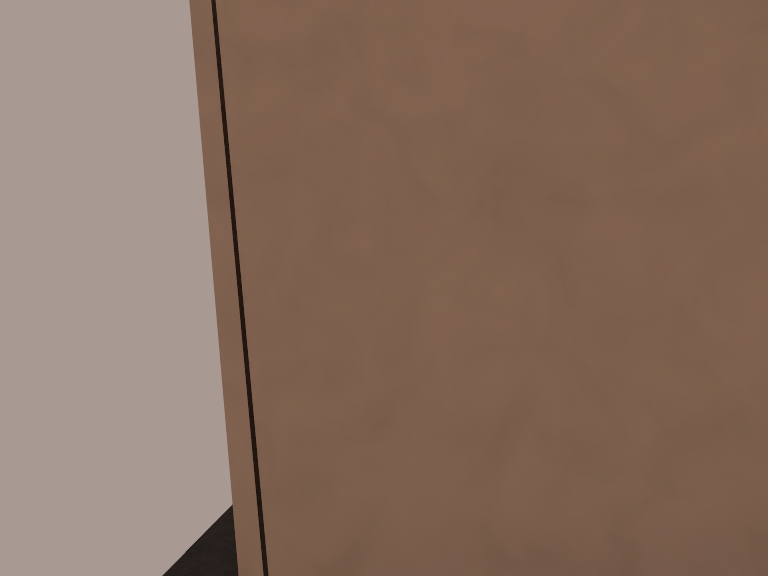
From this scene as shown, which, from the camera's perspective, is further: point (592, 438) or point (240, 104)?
point (240, 104)

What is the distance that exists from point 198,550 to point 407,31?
11.839ft

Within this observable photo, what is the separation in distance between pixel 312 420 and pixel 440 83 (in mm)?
1417

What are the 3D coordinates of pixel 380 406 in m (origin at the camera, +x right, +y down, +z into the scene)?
(-0.013, 0.451, 1.356)

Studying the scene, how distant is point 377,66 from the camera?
144.7 centimetres

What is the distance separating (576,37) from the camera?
136.9 cm

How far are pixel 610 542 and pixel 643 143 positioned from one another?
1.433m

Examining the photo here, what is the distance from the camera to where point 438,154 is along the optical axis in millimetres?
1396

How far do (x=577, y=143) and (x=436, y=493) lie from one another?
4.622 feet

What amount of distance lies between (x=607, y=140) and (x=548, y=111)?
0.243 m

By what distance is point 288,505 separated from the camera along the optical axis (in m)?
1.368

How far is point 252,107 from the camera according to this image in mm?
1494

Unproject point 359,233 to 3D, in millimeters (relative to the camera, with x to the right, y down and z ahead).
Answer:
(-97, -216, 1409)

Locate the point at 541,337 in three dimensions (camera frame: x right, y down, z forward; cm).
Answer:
(57.9, 18.2, 131.0)

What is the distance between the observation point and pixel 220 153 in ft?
4.906

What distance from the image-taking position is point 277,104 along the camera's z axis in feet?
4.864

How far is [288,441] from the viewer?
1385 millimetres

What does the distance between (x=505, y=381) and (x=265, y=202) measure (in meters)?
1.173

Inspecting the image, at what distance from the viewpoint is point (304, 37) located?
1489 millimetres

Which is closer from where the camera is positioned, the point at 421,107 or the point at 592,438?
the point at 592,438

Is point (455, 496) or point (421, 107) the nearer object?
point (455, 496)
